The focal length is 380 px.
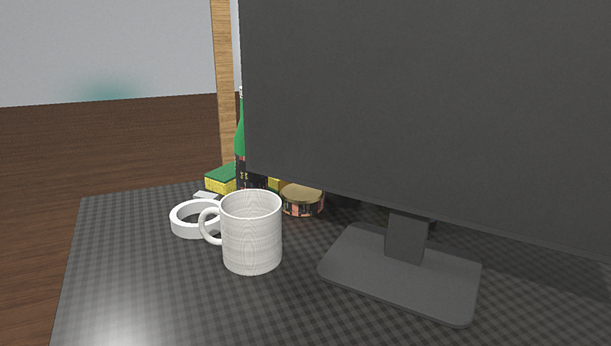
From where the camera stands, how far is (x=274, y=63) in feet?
1.80

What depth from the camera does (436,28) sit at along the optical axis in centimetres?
43.4

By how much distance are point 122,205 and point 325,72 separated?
48.1cm

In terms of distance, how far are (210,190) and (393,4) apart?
52.0cm

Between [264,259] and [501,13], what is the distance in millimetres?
424

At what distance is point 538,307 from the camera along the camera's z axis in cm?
51.2

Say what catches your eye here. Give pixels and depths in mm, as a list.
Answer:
- mug (248,236): 529 mm
- can (301,200): 695 mm
- sponge (222,179): 768 mm

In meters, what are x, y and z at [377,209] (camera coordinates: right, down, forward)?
(0.141, 0.071, 0.743)

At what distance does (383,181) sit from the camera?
0.54 m

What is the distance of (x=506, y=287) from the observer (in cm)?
54.6

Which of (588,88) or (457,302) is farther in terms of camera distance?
(457,302)

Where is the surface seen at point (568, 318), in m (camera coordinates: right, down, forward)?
(0.342, 0.189, 0.496)

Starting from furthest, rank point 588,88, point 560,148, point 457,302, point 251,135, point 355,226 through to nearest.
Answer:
point 355,226 → point 251,135 → point 457,302 → point 560,148 → point 588,88

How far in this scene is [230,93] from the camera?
2144 mm

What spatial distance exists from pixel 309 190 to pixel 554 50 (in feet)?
1.48

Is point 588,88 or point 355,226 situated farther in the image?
point 355,226

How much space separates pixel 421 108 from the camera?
474 mm

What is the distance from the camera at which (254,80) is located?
1.889ft
